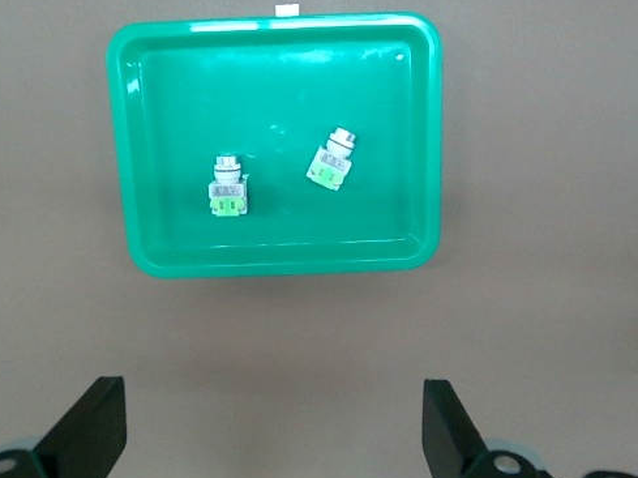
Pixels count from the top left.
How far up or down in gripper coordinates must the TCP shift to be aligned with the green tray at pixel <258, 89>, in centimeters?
The TCP, moving up or down in the gripper frame to center on the green tray at pixel <258, 89>, needs to go 14.4 cm up.
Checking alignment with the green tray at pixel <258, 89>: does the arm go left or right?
To reach the green tray at pixel <258, 89>, the hand has to go left.
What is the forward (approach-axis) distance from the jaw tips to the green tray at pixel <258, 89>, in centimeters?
Along where the gripper points, the separation between its tips and the green tray at pixel <258, 89> is 38.0 cm.
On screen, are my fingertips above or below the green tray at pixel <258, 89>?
The fingertips appear below the green tray at pixel <258, 89> in the 2D image.
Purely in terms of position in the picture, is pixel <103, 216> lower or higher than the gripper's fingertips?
In the picture, pixel <103, 216> appears higher than the gripper's fingertips.
